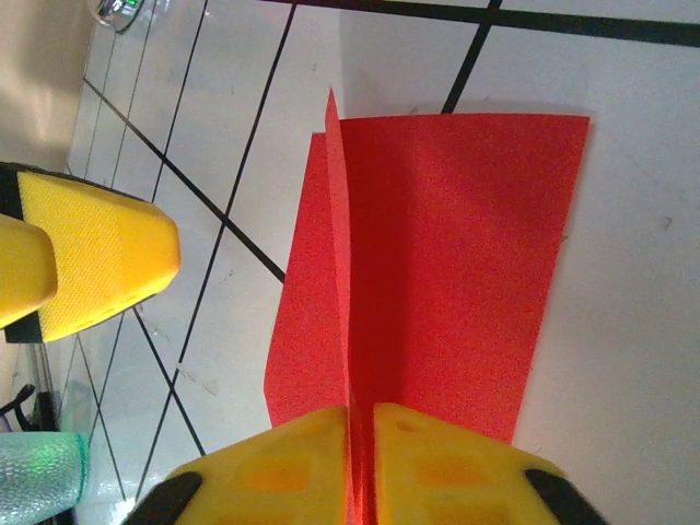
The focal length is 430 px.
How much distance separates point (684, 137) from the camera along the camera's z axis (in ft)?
0.26

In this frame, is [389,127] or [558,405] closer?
[558,405]

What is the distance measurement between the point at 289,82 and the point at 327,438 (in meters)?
0.15

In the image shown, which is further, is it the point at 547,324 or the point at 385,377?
the point at 385,377

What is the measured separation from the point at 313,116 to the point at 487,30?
0.233ft

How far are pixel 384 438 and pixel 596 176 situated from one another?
68 millimetres

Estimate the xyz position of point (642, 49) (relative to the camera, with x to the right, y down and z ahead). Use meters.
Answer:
(0.058, -0.043, 0.085)

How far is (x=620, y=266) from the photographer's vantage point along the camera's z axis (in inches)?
3.34

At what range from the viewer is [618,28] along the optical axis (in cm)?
8.9

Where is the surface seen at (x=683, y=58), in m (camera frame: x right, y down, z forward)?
(0.062, -0.039, 0.080)

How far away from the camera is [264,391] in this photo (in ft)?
0.56

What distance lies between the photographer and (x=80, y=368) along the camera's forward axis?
0.38 meters

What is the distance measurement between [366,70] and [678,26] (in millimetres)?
86

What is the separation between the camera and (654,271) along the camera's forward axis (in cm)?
8.1

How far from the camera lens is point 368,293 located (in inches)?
5.11

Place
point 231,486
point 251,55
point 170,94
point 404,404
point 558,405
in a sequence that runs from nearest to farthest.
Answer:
point 231,486 → point 558,405 → point 404,404 → point 251,55 → point 170,94

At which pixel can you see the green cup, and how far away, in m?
[38, 475], 0.320 m

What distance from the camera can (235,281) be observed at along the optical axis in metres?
0.19
